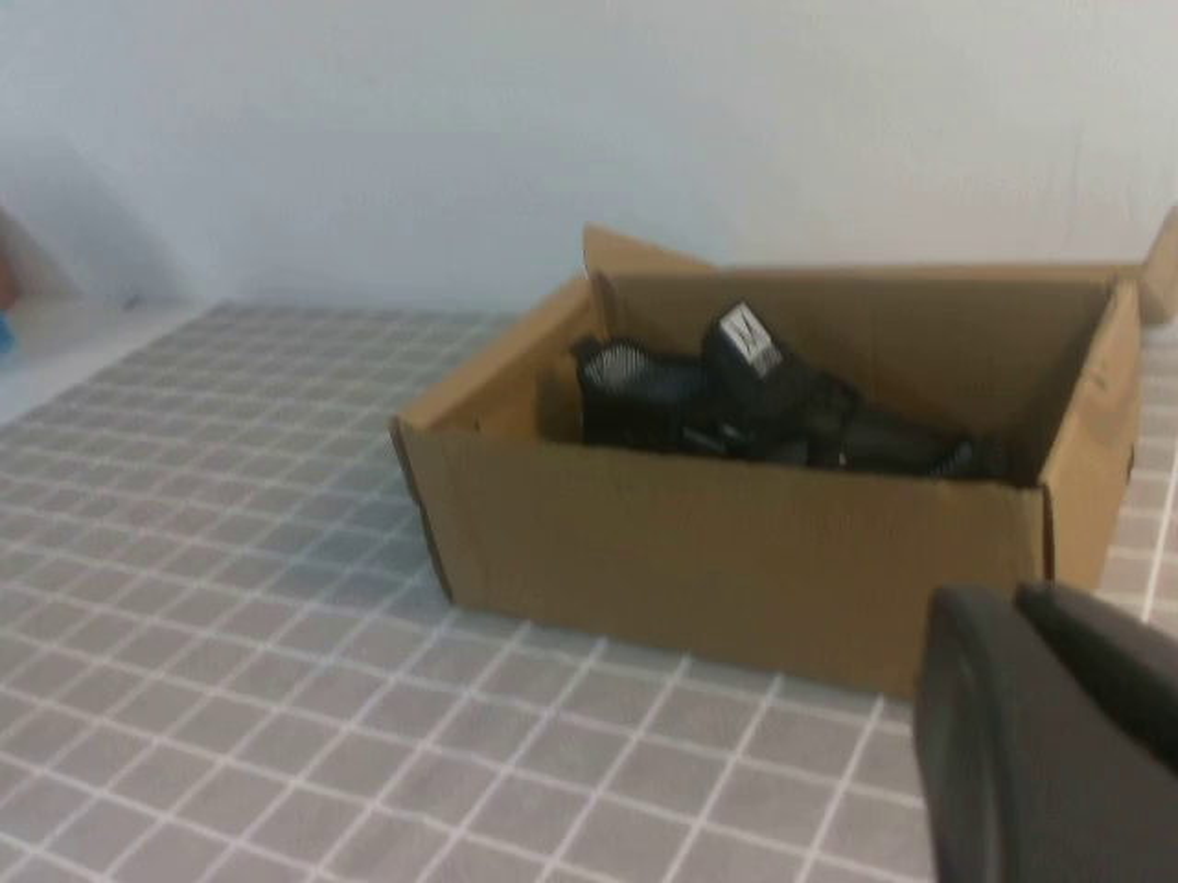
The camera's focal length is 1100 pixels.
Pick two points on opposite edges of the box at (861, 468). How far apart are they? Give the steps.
Physical span ≈ 37.2 cm
Edge pixels: (395, 442), (1123, 483)
Apparent span = √((1123 − 395)² + (483 − 442)²) = 729 px
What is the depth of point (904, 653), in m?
0.48
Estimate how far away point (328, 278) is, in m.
1.12
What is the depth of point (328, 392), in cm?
95.0
